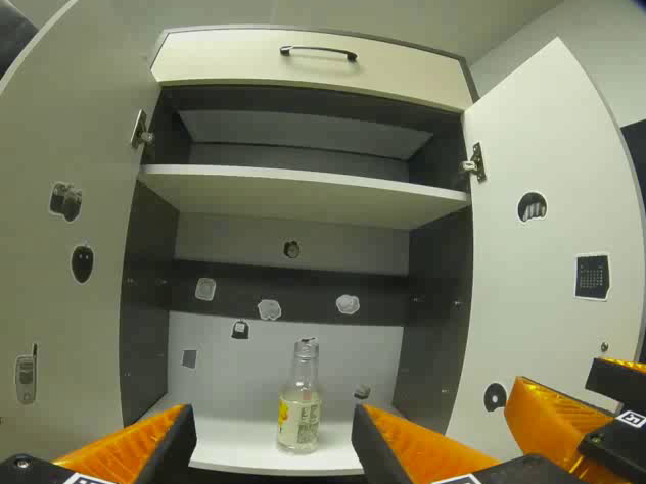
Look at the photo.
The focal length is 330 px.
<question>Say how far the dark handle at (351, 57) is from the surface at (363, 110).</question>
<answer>Just about 10.2 centimetres.</answer>
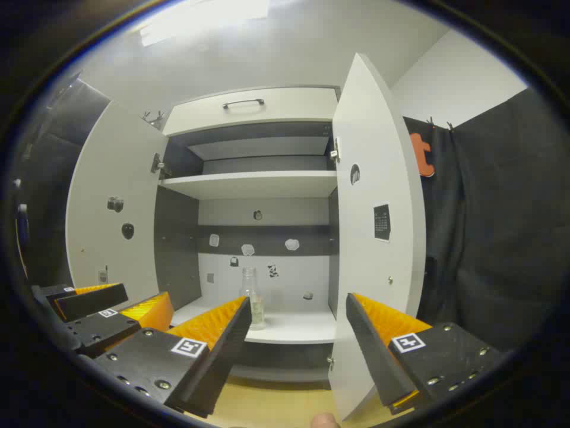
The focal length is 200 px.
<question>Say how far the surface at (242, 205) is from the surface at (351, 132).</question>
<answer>Just about 52.6 centimetres.</answer>
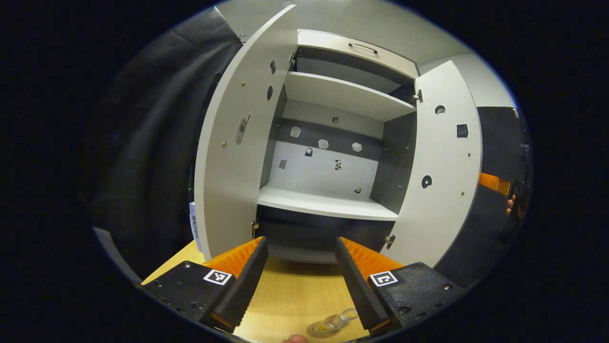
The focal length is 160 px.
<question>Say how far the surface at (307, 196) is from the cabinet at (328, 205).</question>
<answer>Just about 10.6 centimetres.</answer>
